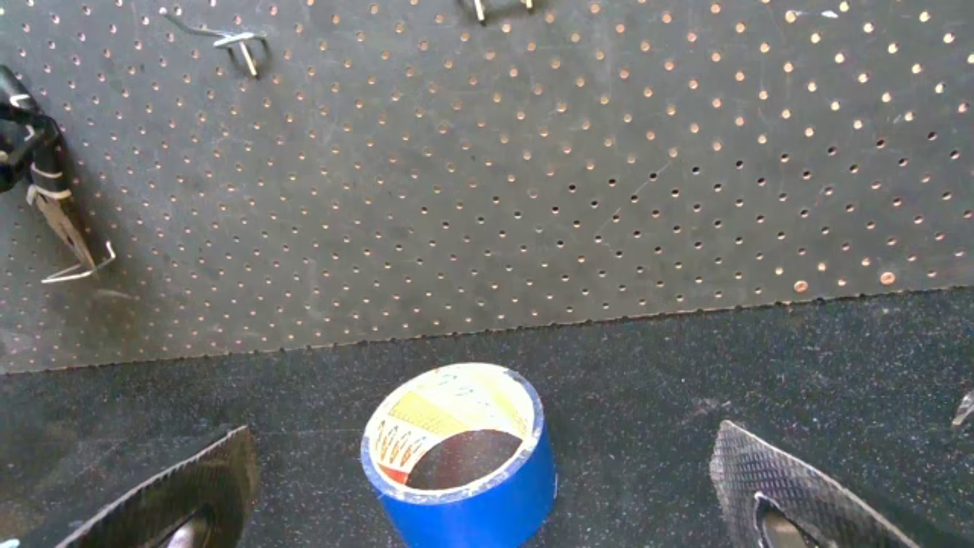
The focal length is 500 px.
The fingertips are 0.154 metres off the table.
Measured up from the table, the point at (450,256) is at 0.066 metres.
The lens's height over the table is 0.229 metres.
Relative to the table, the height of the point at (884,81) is 0.139 metres.
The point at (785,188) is 0.085 metres above the table.
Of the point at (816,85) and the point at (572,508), the point at (816,85) is higher.
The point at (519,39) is 0.198 metres above the table.
